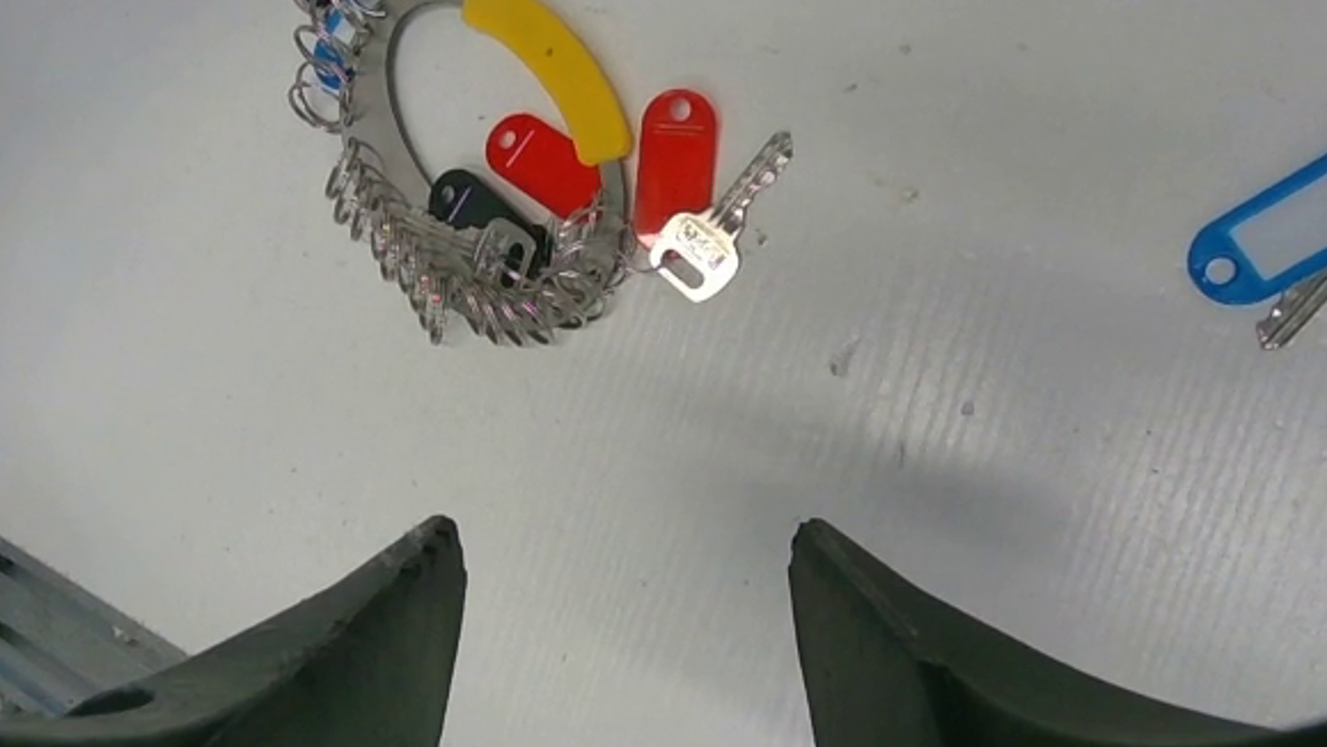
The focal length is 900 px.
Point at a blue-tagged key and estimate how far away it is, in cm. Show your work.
Position in the image: (1275, 244)
Opposite edges: (1266, 190), (1315, 273)
Size in the image = √((1315 - 1266)² + (273 - 190)²) = 96 px
Actual size ≈ 2.2 cm
Distance from the camera = focal length · actual size / size in the image = 900 · 2.2 / 96 = 20.6 cm
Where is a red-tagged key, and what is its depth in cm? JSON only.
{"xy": [691, 218], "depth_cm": 26.3}
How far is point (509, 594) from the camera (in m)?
0.293
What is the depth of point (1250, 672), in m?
0.209
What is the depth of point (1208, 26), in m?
0.210
